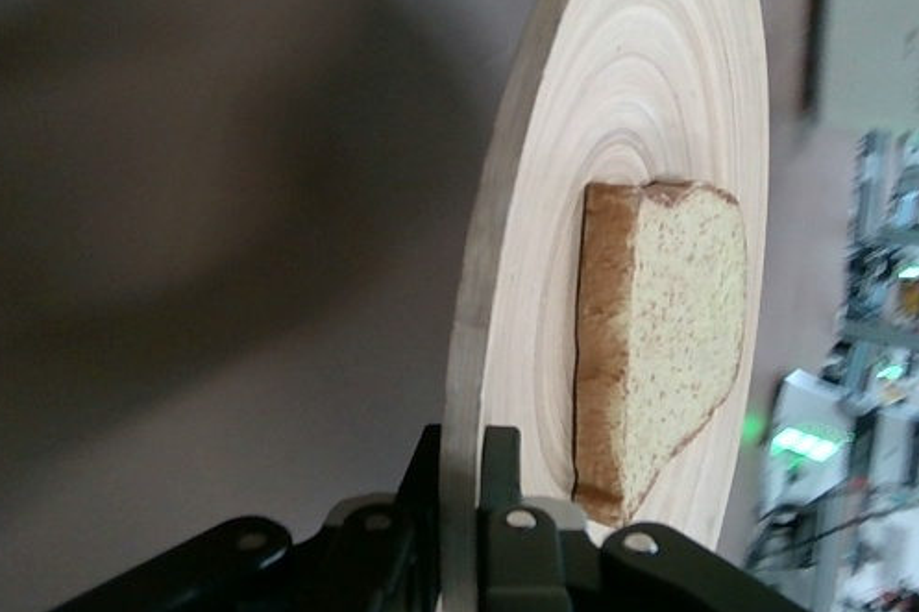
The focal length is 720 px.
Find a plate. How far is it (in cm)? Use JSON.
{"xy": [625, 87], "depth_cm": 22.6}
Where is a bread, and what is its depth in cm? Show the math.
Position in the image: (662, 326)
Opposite edges: (655, 481), (664, 181)
Apparent size = sqrt((664 - 655)**2 + (481 - 181)**2) = 300 px
Actual size ~ 10.5 cm
Distance from the camera = focal length * actual size / apparent size = 720 * 10.5 / 300 = 25.2 cm
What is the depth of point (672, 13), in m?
0.234
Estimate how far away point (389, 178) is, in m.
0.283
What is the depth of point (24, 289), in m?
0.175
